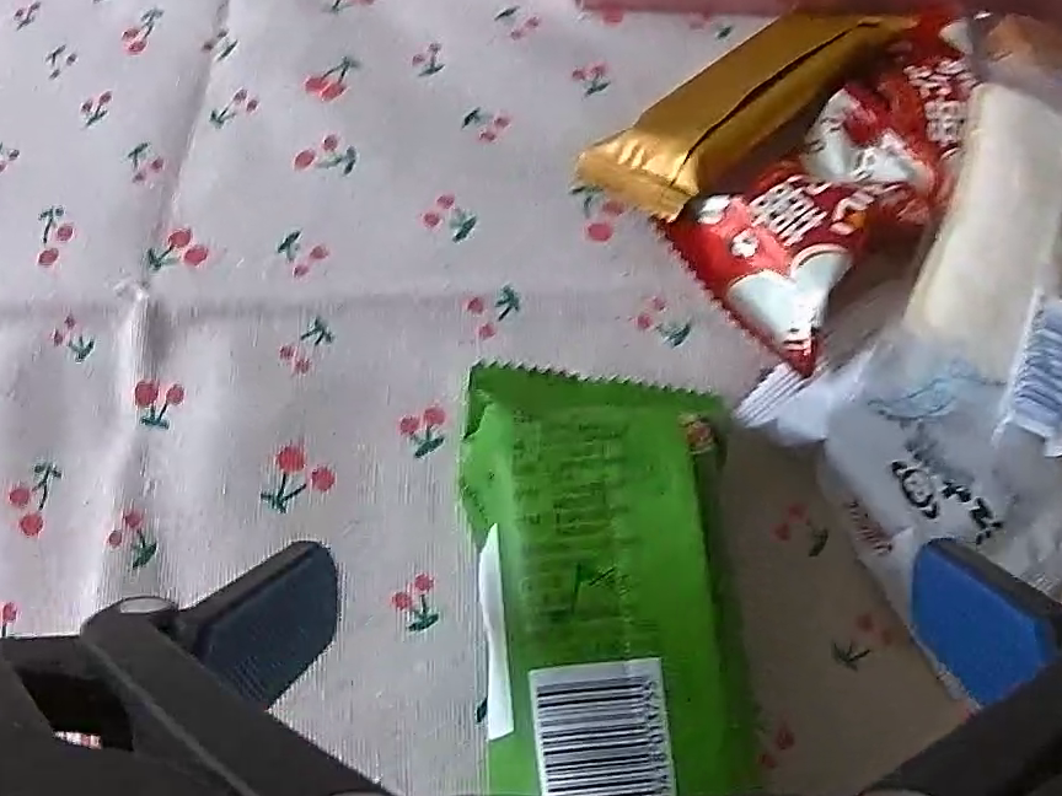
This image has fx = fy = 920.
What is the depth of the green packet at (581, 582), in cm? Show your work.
Physical span ≈ 4.1 cm
Endpoints: (481, 591), (718, 572)
Span in pixels = √((718 − 481)² + (591 − 572)²) = 238 px
Depth = focal length × physical span / span in pixels = 920 × 4.1 / 238 = 15.8 cm
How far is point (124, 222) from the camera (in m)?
0.222
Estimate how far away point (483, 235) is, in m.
0.228
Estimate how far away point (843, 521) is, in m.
0.200
